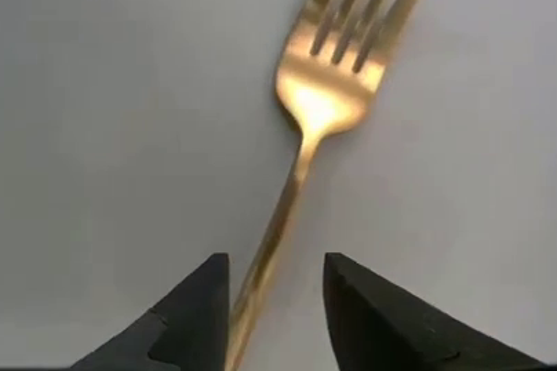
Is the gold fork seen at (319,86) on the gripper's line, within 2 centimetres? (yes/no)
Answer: no
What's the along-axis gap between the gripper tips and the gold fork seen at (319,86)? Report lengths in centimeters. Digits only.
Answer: 2.3
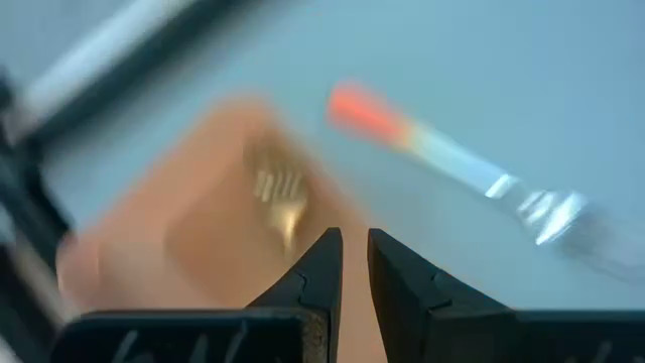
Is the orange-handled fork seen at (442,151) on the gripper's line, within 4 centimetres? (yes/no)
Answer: no
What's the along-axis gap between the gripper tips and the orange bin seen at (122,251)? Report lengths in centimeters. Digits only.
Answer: 6.9
